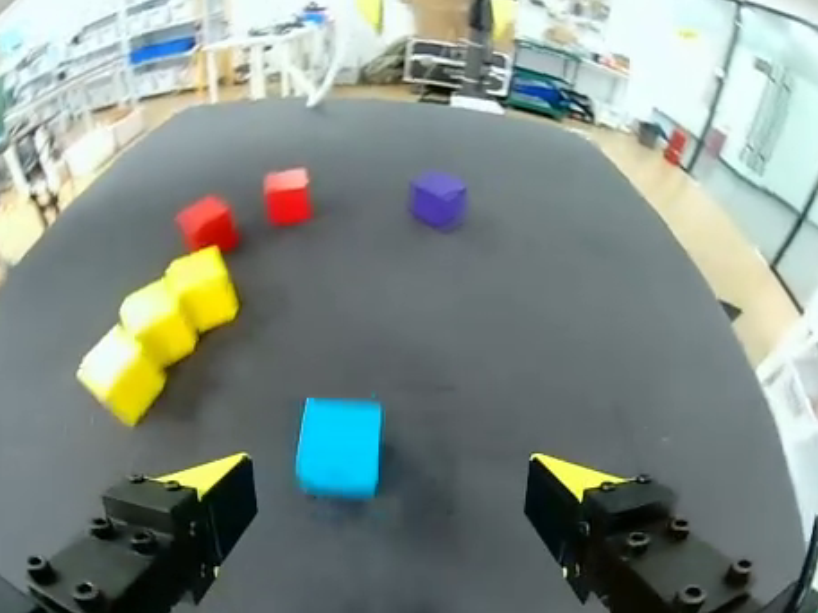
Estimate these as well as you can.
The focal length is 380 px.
For an observer way out past the purple cube located at x=438, y=205 and the blue cube located at x=339, y=447, facing the camera, which would be the foreground object, the blue cube located at x=339, y=447 or the purple cube located at x=438, y=205?
the purple cube
To slide the yellow cube located at x=115, y=368 away from the purple cube located at x=438, y=205, which way do I push it, right or left, from the camera's view?
left
To stop the yellow cube located at x=115, y=368 from being pushed sideways into the blue cube located at x=339, y=447, which side of the yellow cube located at x=115, y=368 should a stopper go on, right or left, as the camera sees it?
right
Using top-left origin pixel coordinates, which of the purple cube located at x=438, y=205 or the yellow cube located at x=115, y=368 has the minimum vertical coordinate?
the purple cube
